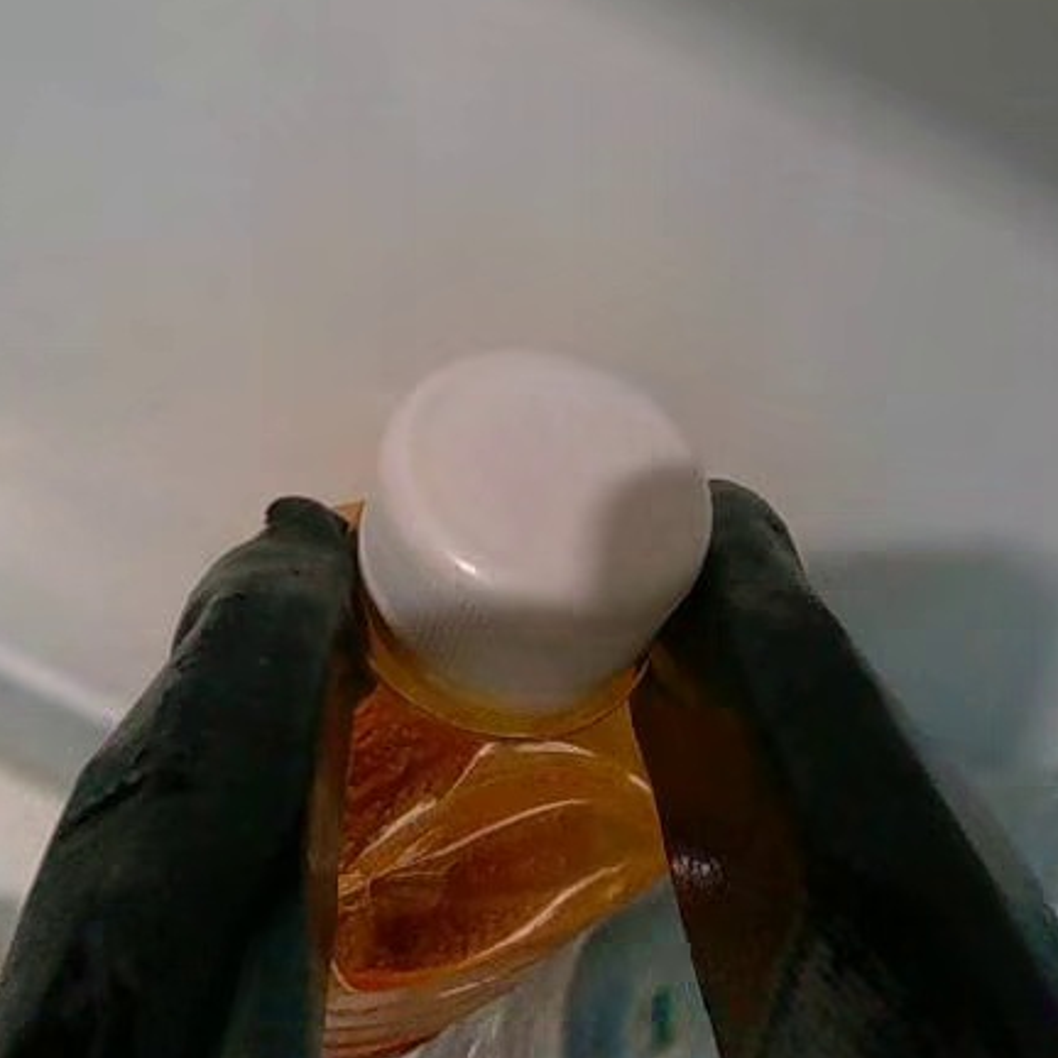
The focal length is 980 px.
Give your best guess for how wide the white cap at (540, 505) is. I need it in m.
Around 0.026 m across.
